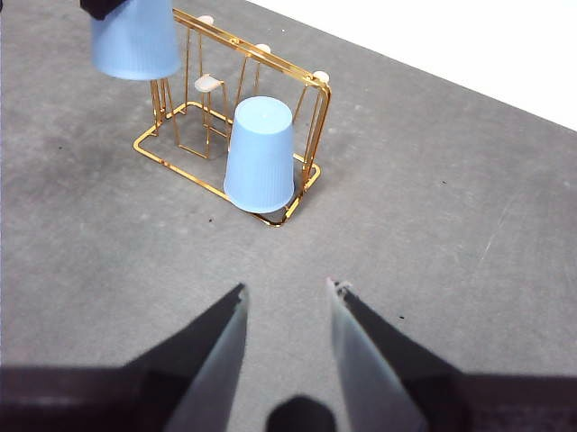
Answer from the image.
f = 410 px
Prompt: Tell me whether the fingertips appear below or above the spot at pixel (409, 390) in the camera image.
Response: Above

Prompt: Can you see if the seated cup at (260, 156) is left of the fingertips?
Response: Yes

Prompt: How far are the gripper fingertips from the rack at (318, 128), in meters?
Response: Around 0.327 m

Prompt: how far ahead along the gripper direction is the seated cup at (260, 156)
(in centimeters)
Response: Around 27.3 cm

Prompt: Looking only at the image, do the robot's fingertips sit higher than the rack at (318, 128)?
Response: No

